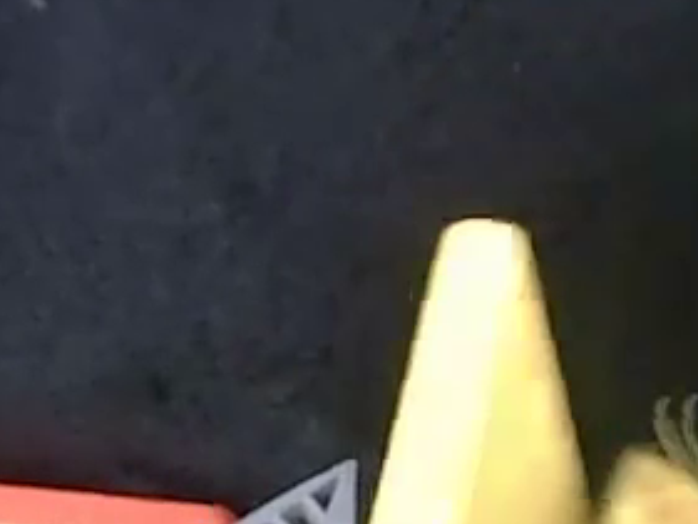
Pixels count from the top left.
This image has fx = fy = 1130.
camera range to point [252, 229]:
0.105 meters
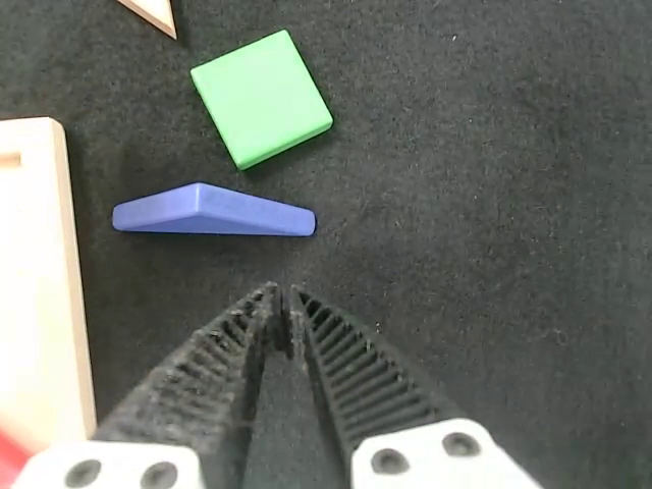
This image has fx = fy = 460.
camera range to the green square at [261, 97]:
0.156 meters
